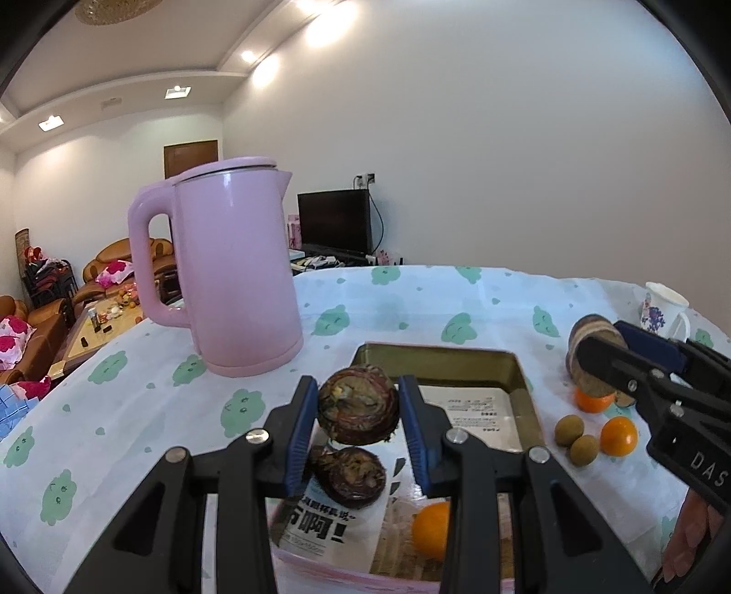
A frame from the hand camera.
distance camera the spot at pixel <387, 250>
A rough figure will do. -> about 183 centimeters
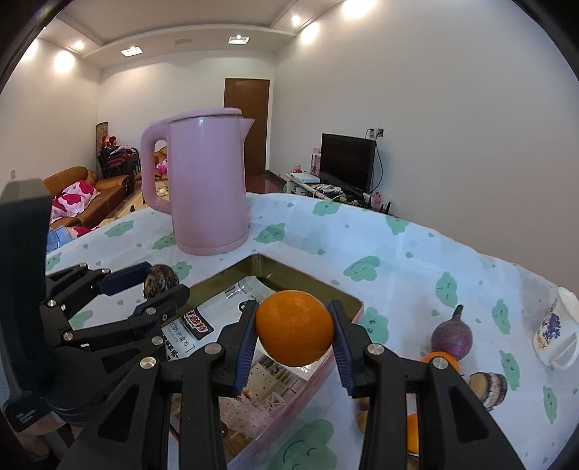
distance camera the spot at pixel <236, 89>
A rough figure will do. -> about 330 centimeters
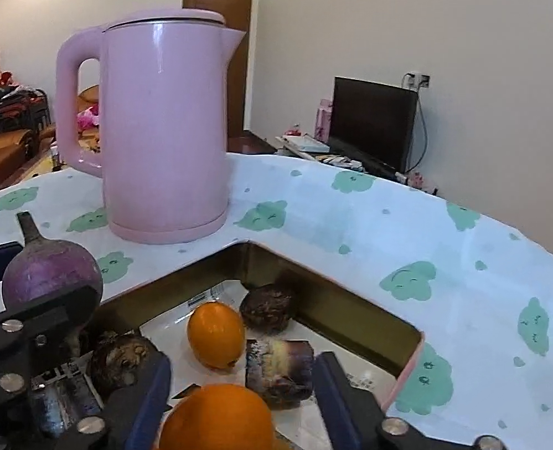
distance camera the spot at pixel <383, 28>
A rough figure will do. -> about 179 centimeters
